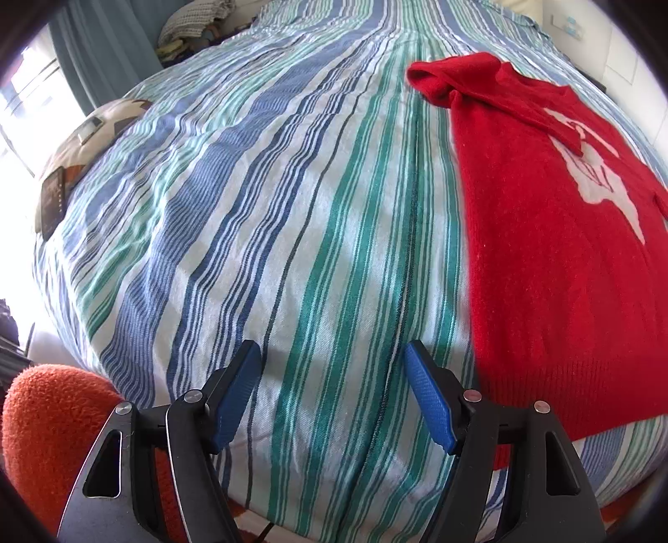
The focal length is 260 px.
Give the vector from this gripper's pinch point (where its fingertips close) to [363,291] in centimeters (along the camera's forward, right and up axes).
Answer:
(-0.4, 1.7, 2.8)

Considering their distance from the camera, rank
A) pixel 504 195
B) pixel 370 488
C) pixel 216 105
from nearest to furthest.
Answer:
pixel 370 488, pixel 504 195, pixel 216 105

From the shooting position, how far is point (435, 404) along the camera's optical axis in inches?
2.94

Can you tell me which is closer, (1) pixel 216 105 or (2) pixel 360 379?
(2) pixel 360 379

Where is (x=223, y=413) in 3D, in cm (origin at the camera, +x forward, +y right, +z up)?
(6.9, -3.4, -4.3)

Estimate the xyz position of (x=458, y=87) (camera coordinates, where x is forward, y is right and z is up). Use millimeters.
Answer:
(186, 131, 193)

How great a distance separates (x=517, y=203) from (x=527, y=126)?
13.2 cm

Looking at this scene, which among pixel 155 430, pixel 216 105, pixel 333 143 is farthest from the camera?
pixel 216 105

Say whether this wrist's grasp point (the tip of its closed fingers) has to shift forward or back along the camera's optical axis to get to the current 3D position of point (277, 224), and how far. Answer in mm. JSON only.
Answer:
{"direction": "forward", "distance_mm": 22}

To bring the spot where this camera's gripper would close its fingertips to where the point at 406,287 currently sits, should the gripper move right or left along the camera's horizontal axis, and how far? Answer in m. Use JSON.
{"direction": "right", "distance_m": 0.038}

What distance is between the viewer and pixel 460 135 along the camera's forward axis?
0.568 ft

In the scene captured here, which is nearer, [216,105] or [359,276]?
[359,276]

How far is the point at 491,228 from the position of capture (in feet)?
0.419

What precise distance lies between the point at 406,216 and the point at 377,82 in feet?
0.713

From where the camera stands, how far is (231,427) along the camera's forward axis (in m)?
0.072

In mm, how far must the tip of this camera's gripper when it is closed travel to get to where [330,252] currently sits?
49

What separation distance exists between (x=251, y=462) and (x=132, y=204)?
258 mm

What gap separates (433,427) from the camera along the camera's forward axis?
2.86 inches

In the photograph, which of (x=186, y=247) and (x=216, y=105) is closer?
(x=186, y=247)

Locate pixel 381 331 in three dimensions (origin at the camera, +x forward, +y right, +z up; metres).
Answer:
(0.117, 0.024, -0.025)

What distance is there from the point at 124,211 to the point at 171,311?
15.9 cm

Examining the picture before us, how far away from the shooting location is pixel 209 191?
0.178 m

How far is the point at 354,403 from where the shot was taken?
0.106m

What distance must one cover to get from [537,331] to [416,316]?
6.7 cm

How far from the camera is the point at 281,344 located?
0.121m

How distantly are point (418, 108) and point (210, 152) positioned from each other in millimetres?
204

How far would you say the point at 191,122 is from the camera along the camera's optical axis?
263 millimetres
